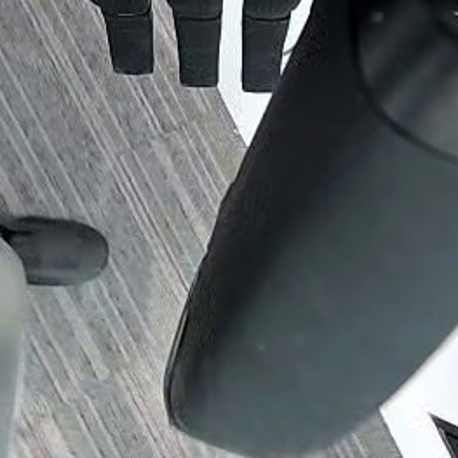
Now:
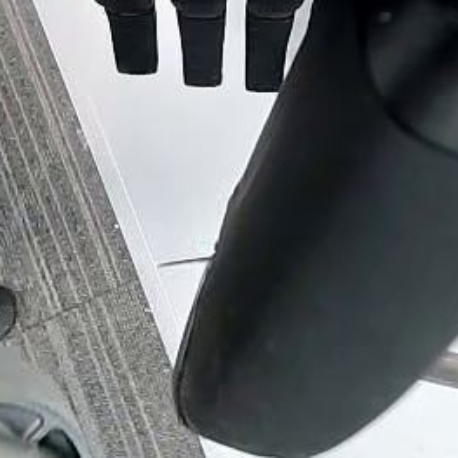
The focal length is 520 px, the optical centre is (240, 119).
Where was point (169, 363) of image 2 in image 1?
hidden
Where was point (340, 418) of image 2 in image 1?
on the gripper
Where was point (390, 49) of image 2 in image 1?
on the gripper
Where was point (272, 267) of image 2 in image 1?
on the gripper
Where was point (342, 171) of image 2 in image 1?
on the gripper
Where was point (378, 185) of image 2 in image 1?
on the gripper
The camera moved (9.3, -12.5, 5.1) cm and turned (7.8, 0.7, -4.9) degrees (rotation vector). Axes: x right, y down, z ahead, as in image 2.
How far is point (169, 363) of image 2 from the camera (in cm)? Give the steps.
Same point in image 1: hidden, so can't triangulate
Depth ~ 61.9 cm
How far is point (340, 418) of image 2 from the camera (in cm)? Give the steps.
Same point in image 1: it moves with the camera, so can't triangulate
Depth ~ 7.6 cm
